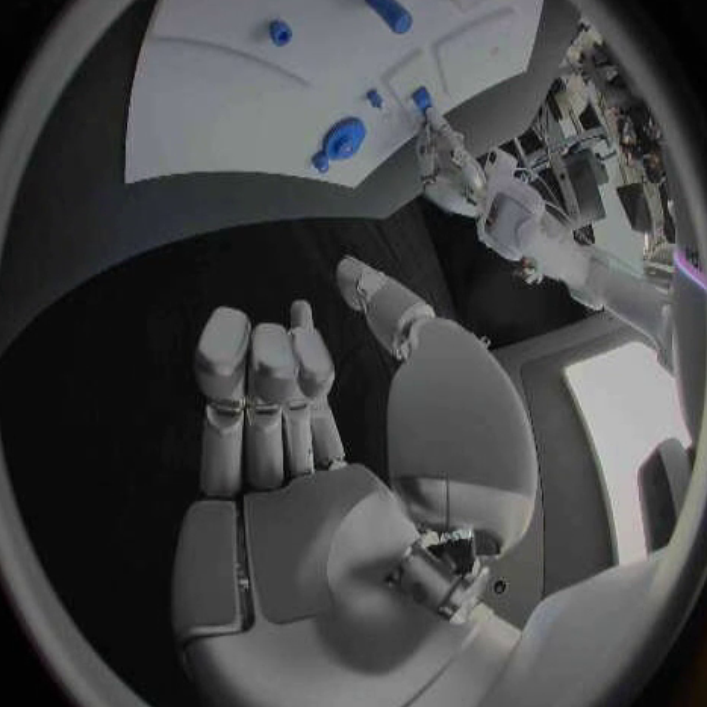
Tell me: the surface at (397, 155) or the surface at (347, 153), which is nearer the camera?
the surface at (347, 153)
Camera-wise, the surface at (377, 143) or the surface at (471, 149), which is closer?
the surface at (377, 143)
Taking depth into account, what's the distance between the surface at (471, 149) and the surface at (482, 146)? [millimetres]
roughly 43 mm
